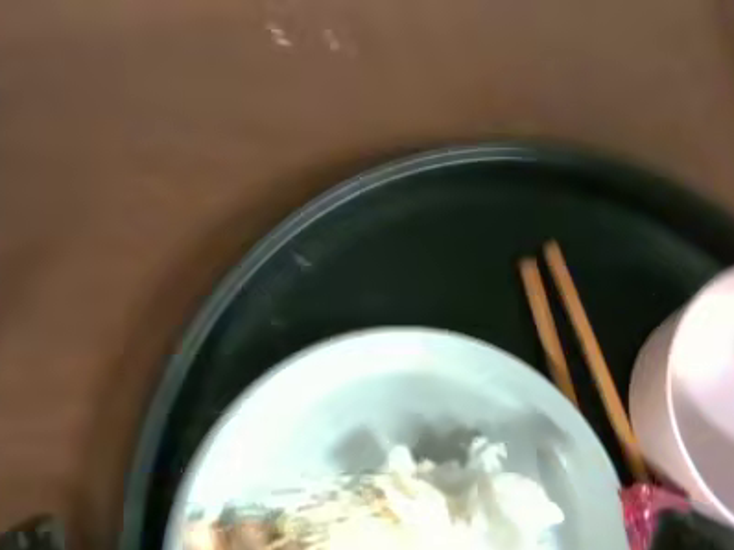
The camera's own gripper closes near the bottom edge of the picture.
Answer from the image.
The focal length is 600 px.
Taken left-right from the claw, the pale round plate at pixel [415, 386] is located 2.4 centimeters to the right.
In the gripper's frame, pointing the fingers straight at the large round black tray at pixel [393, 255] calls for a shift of 1.5 centimeters to the right and 2.1 centimeters down.
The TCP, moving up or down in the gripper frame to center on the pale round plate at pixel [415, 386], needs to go 6.7 centimeters down.
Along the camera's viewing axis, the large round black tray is 28.8 centimeters out.
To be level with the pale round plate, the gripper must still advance 15.9 centimeters.
